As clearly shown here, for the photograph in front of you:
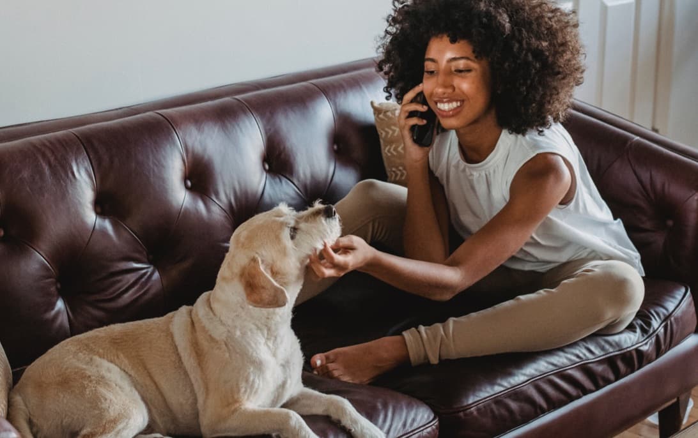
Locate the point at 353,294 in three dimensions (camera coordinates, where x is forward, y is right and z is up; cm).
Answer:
(243, 1, -20)

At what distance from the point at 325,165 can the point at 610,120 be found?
0.89m

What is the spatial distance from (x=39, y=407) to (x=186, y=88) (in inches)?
49.5

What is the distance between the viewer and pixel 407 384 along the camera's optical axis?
2.07 m

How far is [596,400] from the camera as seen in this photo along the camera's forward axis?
7.24 feet

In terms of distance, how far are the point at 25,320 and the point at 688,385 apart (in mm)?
1695

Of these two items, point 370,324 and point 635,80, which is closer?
point 370,324

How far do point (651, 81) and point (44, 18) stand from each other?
2639 mm

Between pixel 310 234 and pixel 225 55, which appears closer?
pixel 310 234

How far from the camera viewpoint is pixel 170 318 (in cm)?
192

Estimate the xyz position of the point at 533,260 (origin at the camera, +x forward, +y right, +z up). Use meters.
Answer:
(2.42, 0.48, -0.11)

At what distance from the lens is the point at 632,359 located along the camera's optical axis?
7.41 ft

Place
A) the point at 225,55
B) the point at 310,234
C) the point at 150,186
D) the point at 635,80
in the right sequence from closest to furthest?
the point at 310,234 → the point at 150,186 → the point at 225,55 → the point at 635,80

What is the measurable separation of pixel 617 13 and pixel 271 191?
6.66 ft

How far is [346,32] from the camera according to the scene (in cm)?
312

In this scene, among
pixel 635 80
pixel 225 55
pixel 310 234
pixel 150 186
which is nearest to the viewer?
pixel 310 234

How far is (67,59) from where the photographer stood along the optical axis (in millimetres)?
2471

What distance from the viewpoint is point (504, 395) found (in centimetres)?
203

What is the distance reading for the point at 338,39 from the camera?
10.2ft

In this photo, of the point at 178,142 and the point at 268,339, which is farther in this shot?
the point at 178,142

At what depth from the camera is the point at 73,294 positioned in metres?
2.10

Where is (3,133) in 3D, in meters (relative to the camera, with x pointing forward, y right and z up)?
(2.23, -0.83, 0.20)

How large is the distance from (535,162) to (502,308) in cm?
36
